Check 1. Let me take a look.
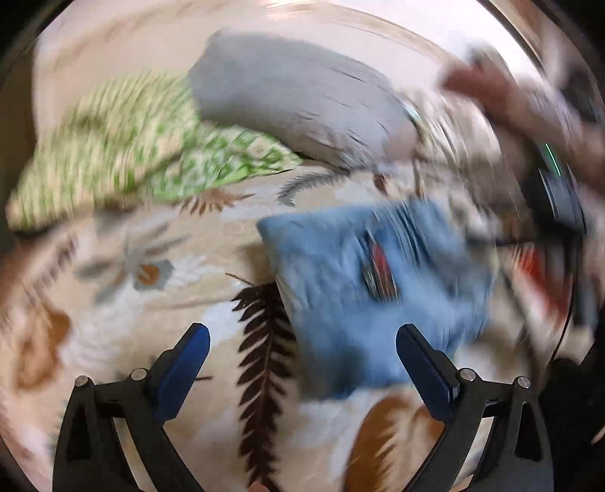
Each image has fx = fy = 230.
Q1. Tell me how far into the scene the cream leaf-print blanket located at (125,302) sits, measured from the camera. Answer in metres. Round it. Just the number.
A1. 0.19

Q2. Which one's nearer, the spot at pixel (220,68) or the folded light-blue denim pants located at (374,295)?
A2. folded light-blue denim pants located at (374,295)

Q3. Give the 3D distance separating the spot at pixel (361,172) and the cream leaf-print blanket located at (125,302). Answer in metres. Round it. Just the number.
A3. 0.51

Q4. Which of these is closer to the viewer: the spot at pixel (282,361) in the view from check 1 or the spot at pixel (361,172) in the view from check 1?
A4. spot at pixel (282,361) in the view from check 1

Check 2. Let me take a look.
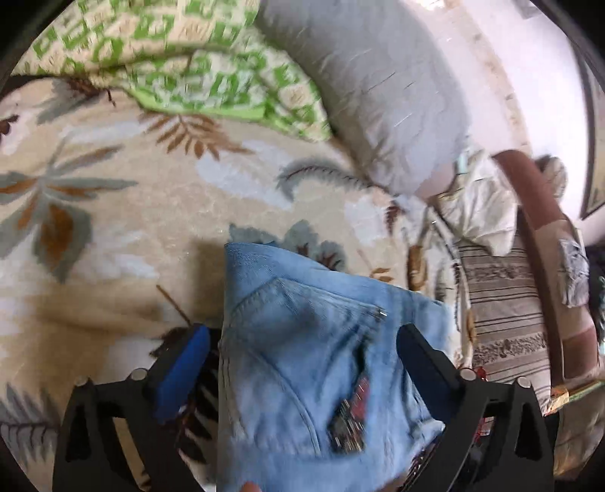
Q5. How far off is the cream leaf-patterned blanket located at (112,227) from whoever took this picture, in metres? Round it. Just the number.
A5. 0.13

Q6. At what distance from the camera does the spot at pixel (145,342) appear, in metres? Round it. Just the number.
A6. 0.12

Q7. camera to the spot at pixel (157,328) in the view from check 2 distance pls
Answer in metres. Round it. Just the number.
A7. 0.13

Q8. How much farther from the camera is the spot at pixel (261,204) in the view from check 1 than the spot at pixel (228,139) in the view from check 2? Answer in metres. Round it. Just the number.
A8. 0.13

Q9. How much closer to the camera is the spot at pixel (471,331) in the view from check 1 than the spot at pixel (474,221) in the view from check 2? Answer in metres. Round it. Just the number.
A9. 0.43

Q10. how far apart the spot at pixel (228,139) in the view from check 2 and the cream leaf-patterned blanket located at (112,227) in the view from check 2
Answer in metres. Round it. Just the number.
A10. 0.17

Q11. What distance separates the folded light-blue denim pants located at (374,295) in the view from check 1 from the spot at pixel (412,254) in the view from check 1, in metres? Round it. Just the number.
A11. 0.08

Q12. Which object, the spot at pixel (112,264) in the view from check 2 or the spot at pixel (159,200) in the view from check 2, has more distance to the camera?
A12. spot at pixel (159,200) in the view from check 2

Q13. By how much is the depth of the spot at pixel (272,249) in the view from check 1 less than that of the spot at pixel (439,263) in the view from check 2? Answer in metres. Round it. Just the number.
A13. 0.30

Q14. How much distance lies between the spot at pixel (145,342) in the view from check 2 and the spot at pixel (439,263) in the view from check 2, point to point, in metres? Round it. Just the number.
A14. 0.60

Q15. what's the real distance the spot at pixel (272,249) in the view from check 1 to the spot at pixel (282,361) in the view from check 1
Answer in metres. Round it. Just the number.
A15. 0.10

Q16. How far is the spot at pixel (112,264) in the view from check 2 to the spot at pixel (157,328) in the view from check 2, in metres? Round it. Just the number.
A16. 0.06

